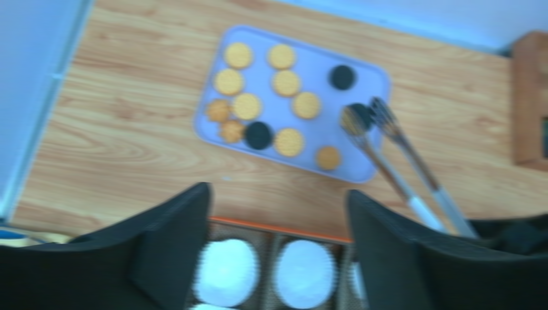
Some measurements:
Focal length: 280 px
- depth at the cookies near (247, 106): 45.8 centimeters
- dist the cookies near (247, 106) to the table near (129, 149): 19.6 centimeters
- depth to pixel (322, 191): 45.8 centimeters
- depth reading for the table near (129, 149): 43.3 centimeters
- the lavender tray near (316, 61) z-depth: 50.3 centimeters
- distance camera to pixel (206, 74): 47.4 centimeters
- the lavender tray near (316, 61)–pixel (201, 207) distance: 43.1 centimeters
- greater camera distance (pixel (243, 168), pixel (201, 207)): pixel (243, 168)
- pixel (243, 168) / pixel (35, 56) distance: 38.3 centimeters
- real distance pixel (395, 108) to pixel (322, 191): 20.6 centimeters
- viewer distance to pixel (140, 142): 43.7 centimeters
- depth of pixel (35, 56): 44.6 centimeters
